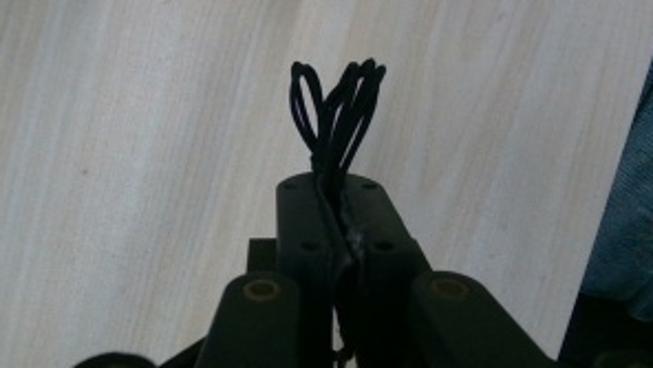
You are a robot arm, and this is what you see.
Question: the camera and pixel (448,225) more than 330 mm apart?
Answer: No

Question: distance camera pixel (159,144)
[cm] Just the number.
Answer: 16.4

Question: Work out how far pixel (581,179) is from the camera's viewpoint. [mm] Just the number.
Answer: 184

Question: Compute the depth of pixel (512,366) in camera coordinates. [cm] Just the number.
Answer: 5.8

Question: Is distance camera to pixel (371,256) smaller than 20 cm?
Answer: Yes

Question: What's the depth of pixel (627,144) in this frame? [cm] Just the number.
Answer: 23.7

